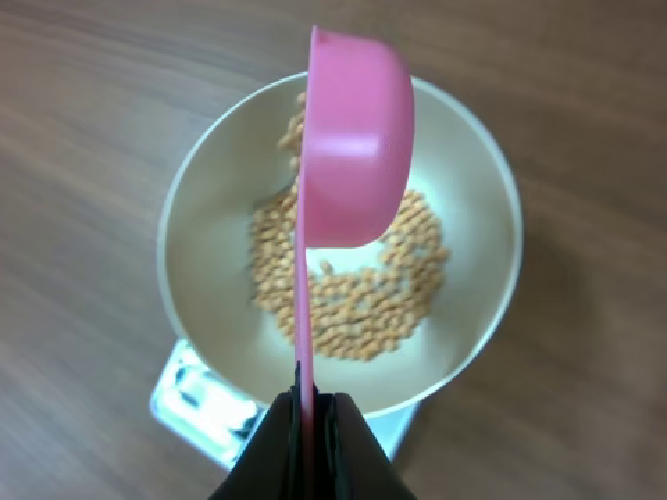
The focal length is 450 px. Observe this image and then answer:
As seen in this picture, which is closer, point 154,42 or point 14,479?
point 14,479

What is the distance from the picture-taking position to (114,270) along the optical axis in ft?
1.118

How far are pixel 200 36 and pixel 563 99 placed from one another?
28.7 centimetres

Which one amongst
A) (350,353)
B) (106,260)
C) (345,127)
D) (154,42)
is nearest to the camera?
(345,127)

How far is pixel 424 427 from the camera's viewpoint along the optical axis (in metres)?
0.273

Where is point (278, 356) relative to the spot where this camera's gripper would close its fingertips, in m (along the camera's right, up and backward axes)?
(-0.026, -0.023, -0.150)

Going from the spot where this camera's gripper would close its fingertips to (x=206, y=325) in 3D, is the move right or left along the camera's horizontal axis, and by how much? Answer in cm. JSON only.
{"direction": "left", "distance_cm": 6.0}

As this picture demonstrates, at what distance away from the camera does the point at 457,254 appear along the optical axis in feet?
0.804

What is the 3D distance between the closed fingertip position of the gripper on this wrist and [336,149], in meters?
0.058

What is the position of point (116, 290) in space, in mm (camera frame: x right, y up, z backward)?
(-166, -31, -336)

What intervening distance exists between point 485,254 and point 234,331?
135 millimetres

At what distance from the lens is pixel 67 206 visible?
0.364 meters

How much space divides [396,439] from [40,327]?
28.3 cm

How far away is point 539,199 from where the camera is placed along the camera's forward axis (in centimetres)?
29.0

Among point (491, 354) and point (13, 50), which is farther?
point (13, 50)

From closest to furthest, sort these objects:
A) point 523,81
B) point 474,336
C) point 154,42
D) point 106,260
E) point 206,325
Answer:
point 474,336
point 206,325
point 523,81
point 106,260
point 154,42

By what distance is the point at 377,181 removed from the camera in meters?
0.108

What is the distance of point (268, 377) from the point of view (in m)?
0.219

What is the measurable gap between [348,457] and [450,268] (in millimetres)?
192

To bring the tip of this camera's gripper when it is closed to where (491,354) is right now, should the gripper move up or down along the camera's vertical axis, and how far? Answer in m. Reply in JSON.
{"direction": "down", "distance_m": 0.029}

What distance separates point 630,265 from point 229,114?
9.67 inches

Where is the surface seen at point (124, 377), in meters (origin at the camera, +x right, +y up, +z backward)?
(-0.151, -0.092, -0.319)

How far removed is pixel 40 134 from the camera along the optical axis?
15.29 inches

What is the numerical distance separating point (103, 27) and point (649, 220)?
0.461 meters

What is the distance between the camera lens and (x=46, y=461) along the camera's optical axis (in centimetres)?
31.6

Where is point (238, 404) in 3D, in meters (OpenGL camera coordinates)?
(-0.060, -0.097, -0.279)
